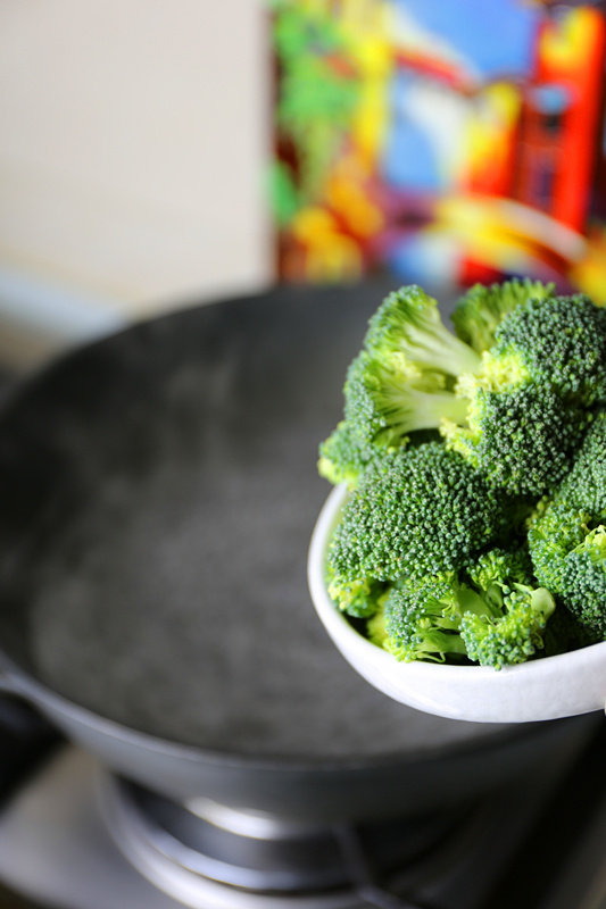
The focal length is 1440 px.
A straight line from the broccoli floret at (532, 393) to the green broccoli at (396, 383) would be 4.1 cm long.
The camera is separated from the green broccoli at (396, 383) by 38.7 cm.
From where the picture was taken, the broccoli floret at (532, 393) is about 36.2 cm away.
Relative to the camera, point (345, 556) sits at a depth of 36.5 cm.
